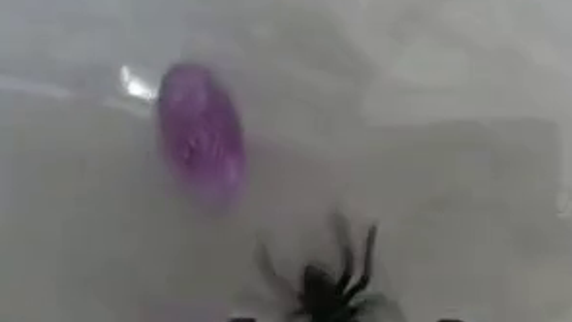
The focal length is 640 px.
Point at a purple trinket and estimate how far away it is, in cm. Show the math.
Location: (200, 132)
Edges: (191, 63), (209, 199)
Size in pixels = sqrt((209 - 191)^2 + (199 - 63)^2) = 137 px
True size: about 2.6 cm
Distance from the camera = focal length * true size / size in pixels = 640 * 2.6 / 137 = 12.1 cm
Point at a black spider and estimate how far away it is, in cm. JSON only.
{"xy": [334, 309], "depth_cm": 13.7}
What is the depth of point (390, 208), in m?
0.13
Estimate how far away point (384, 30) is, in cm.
12.1
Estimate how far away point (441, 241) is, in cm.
13.5
